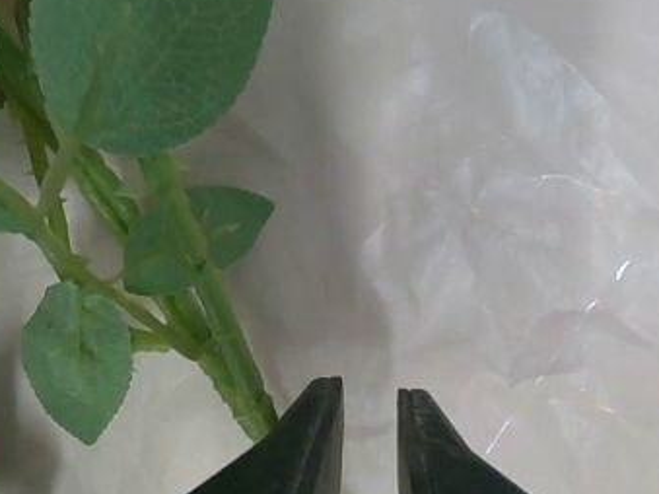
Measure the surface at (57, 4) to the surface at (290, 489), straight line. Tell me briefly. Roughly 7.2 cm in a straight line.
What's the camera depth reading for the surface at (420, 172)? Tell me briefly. It's about 15.3 cm away.
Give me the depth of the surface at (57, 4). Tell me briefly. 10.9 cm.
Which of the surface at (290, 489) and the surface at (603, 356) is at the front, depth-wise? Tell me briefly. The closer one is the surface at (290, 489).
